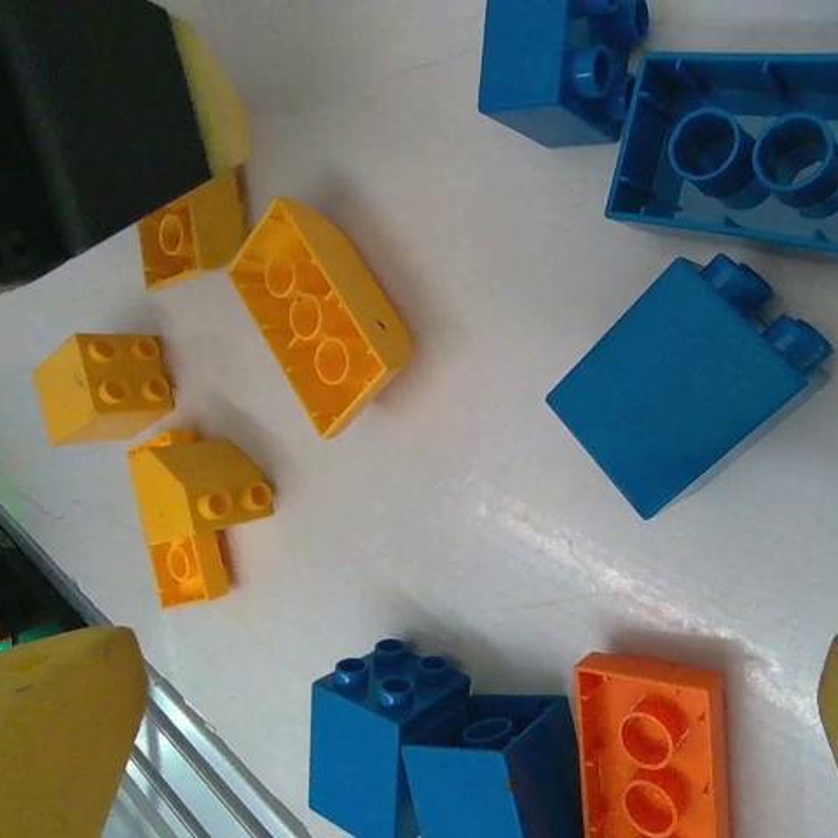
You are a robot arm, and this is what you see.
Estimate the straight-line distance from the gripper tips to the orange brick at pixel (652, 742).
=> 8.3 cm
